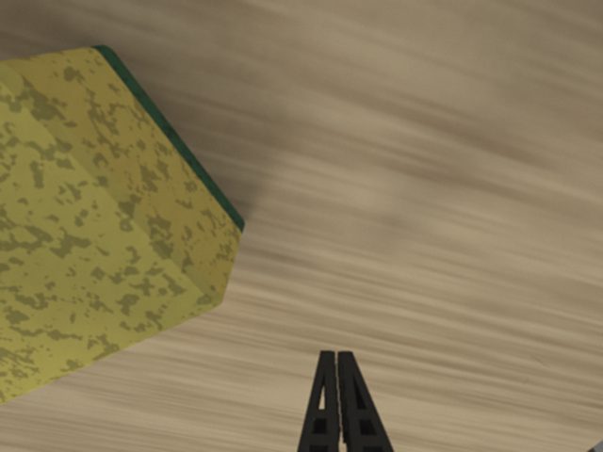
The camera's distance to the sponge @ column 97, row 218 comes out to 7.4 centimetres.
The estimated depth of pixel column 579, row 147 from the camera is 10.5 centimetres.
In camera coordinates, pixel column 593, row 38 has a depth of 9.0 centimetres.
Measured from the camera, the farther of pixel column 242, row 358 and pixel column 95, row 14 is pixel column 242, row 358.
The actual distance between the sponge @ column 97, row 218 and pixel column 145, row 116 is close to 3.3 centimetres.
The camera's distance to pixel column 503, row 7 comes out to 8.7 centimetres.
